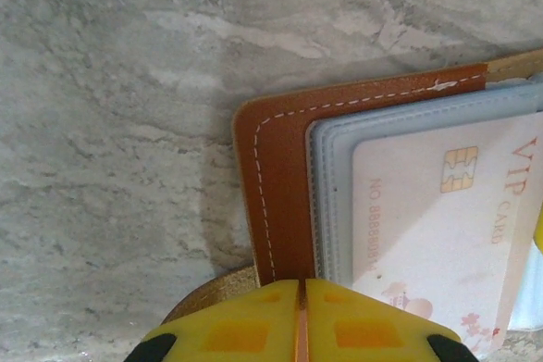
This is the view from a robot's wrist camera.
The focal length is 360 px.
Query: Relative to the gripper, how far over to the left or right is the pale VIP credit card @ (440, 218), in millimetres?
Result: It comes to 35mm to the right.
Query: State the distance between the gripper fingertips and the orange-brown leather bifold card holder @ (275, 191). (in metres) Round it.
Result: roughly 0.03m
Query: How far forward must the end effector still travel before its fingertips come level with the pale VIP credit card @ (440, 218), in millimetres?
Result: 7mm.
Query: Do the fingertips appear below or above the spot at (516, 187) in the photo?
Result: The fingertips appear below the spot at (516, 187) in the photo.
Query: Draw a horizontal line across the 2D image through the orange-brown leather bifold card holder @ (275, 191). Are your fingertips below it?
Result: Yes.
